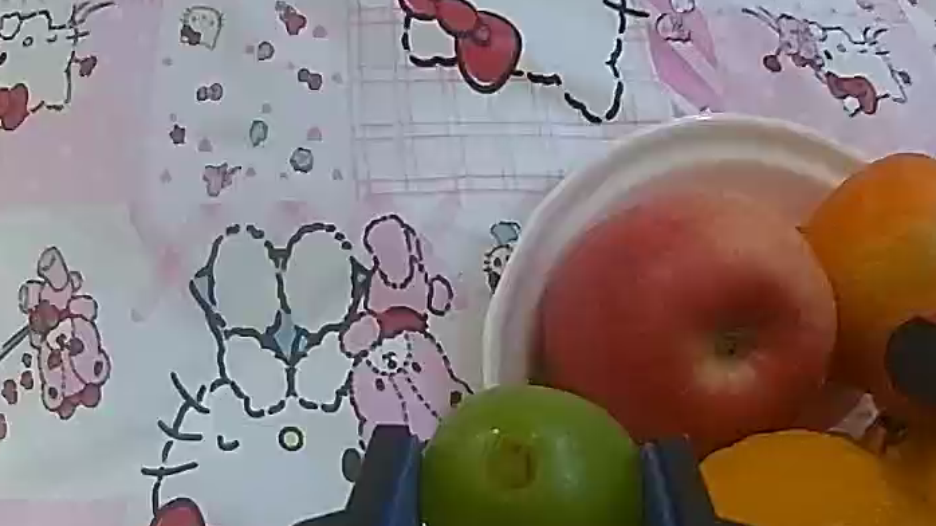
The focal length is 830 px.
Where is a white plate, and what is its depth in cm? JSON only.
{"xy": [763, 157], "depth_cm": 29.4}
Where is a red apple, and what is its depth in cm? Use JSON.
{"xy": [689, 314], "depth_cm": 20.4}
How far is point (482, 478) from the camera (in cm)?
11.7
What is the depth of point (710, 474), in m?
0.187
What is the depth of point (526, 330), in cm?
24.4
